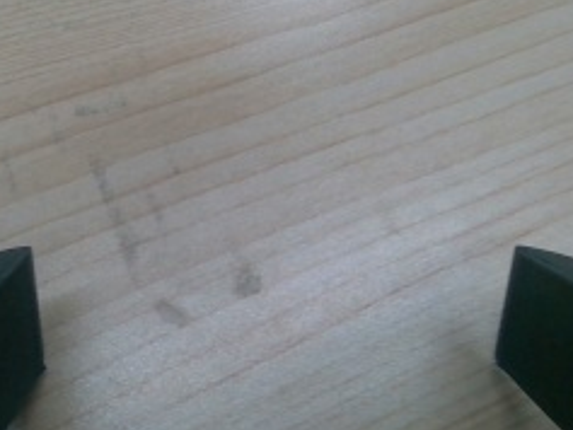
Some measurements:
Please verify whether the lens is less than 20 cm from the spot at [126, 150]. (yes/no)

Yes.

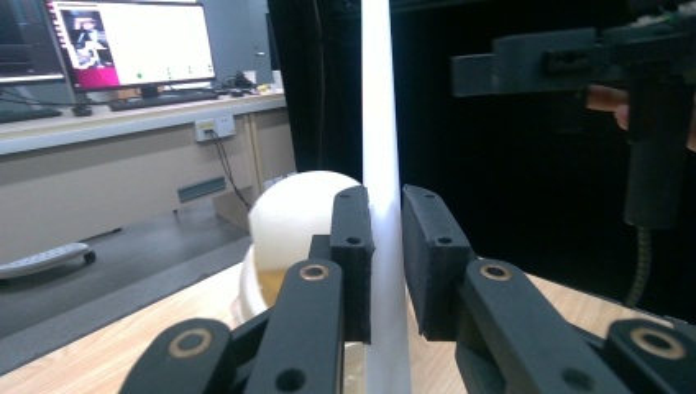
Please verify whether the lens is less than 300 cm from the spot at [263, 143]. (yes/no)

Yes.

